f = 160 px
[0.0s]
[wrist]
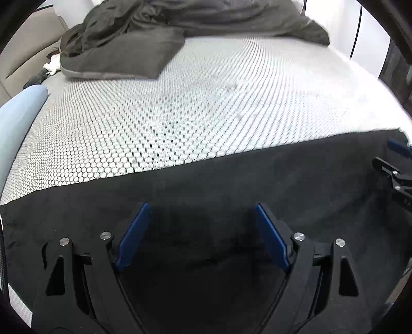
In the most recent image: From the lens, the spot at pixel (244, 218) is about 12.9 cm away.
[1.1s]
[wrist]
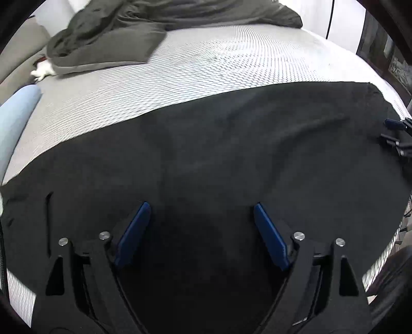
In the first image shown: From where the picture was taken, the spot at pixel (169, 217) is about 13.2 cm away.
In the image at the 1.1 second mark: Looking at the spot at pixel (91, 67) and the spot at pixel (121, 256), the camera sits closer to the spot at pixel (121, 256).
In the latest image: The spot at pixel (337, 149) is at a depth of 14.8 cm.
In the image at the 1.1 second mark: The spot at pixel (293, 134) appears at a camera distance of 16.0 cm.
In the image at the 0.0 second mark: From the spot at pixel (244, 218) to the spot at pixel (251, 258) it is 3.6 cm.
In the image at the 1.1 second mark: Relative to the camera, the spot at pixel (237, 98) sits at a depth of 19.3 cm.
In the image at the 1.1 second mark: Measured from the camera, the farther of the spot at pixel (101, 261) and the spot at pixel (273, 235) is the spot at pixel (273, 235).
